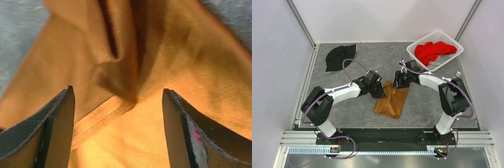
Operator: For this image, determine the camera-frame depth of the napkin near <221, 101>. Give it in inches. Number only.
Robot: 6.2
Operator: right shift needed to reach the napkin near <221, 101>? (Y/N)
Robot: Y
